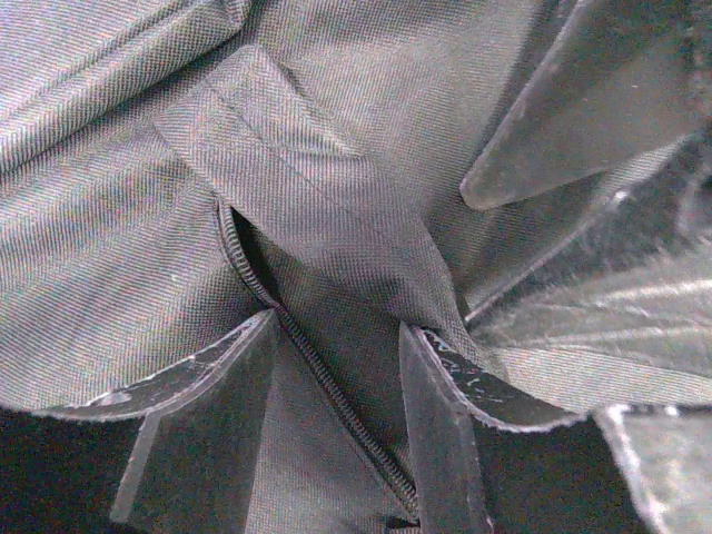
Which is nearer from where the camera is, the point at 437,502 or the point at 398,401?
the point at 437,502

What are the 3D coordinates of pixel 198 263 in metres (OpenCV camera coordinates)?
(-0.049, -0.002, 0.137)

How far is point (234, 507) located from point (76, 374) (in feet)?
0.25

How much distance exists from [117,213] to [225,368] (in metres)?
0.08

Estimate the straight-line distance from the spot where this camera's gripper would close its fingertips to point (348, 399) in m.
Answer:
0.03

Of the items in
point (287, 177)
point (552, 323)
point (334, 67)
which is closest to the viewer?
point (552, 323)

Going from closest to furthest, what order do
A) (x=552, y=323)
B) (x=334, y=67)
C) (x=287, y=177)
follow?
1. (x=552, y=323)
2. (x=287, y=177)
3. (x=334, y=67)

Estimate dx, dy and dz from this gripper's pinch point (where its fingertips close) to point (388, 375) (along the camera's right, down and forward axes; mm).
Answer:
(18, 19, 2)

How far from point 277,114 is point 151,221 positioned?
0.176 feet

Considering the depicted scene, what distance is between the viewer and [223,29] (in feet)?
0.43

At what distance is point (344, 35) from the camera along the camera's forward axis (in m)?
0.15

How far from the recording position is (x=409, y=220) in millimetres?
132

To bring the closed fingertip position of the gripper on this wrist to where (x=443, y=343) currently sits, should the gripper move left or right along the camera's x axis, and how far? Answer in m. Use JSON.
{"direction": "right", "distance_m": 0.029}

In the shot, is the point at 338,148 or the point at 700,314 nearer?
the point at 700,314

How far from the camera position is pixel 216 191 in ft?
0.43

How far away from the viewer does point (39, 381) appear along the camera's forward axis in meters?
0.14

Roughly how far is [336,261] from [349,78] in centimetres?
6.7

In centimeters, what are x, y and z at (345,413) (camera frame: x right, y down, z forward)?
(-0.3, 4.9, 14.9)

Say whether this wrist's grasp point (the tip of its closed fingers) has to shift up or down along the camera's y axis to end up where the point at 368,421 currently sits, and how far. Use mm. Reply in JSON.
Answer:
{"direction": "down", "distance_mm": 36}

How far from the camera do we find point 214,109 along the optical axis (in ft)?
0.42

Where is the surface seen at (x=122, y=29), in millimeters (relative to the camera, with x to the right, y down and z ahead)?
(-69, -71, 128)

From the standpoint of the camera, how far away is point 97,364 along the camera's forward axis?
0.14 m

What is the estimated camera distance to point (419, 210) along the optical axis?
154 mm

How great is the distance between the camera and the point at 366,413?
153 mm

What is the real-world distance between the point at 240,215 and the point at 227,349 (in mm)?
51

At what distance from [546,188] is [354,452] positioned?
11.0cm
